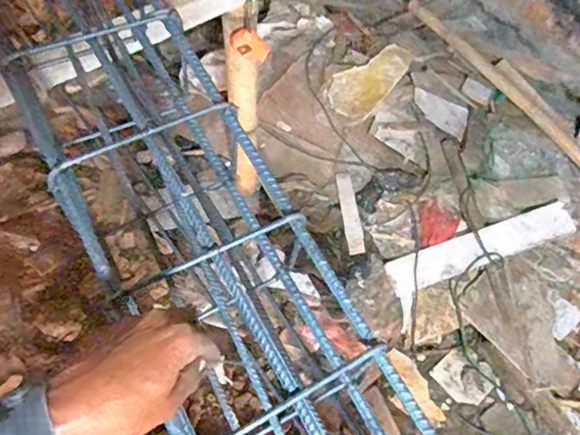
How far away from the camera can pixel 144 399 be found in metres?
0.342

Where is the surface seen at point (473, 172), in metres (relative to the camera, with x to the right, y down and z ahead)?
(0.553, -0.136, 1.522)

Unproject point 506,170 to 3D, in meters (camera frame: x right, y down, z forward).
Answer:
(0.657, -0.141, 1.532)

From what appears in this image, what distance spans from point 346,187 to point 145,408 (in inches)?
47.45

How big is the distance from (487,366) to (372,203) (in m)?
0.543

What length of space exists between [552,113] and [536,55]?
210 millimetres

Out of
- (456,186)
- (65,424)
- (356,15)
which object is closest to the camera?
(65,424)

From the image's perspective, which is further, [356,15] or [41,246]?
[356,15]

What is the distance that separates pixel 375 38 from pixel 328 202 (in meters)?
0.571

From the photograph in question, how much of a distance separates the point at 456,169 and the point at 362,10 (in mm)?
636

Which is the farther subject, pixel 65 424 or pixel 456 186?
pixel 456 186

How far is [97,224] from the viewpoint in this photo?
62.7 cm

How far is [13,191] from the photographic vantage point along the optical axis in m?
1.573

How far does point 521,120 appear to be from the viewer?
5.504ft

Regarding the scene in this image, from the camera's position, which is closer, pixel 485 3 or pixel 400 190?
pixel 400 190

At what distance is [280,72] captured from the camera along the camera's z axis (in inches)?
62.58

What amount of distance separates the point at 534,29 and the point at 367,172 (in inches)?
32.30

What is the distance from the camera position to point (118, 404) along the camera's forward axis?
1.082ft

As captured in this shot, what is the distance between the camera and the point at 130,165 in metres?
0.644

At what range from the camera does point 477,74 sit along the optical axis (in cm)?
183.8

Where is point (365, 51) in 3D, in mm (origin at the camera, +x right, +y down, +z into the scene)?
(238, -526, 1603)

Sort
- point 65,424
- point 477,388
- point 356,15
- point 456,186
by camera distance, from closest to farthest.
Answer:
point 65,424, point 477,388, point 456,186, point 356,15

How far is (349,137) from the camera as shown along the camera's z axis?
152.6cm
